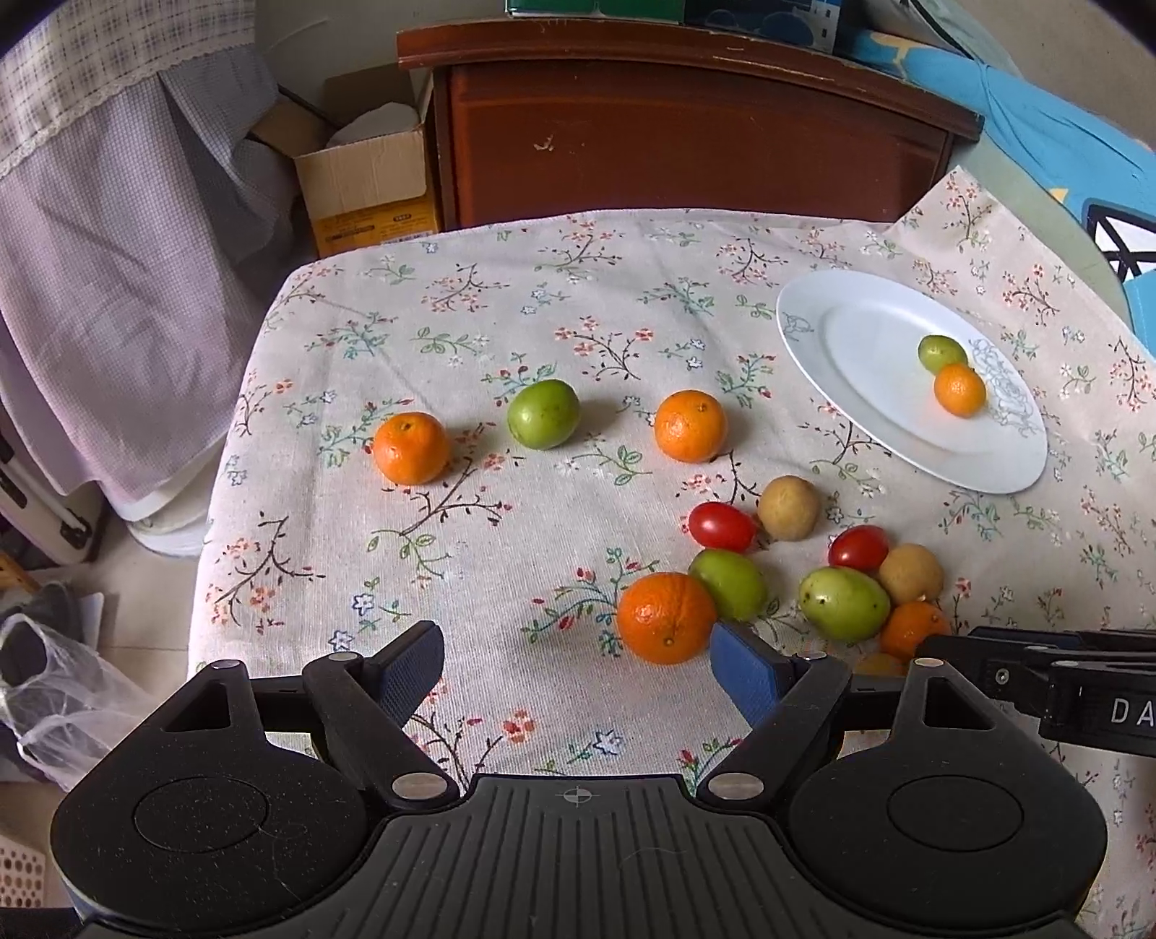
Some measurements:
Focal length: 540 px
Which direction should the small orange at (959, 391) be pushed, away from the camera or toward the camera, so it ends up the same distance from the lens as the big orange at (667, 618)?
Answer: toward the camera
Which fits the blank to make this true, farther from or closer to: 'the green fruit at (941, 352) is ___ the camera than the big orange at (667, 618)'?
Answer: farther from
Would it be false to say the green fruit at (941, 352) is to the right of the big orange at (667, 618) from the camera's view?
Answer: no
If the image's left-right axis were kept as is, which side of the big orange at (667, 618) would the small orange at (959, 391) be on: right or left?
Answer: right
